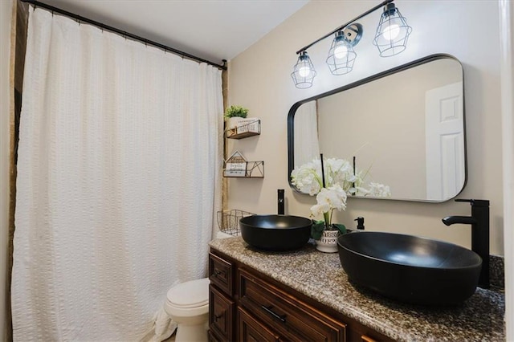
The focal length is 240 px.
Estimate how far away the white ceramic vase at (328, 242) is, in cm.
125.0
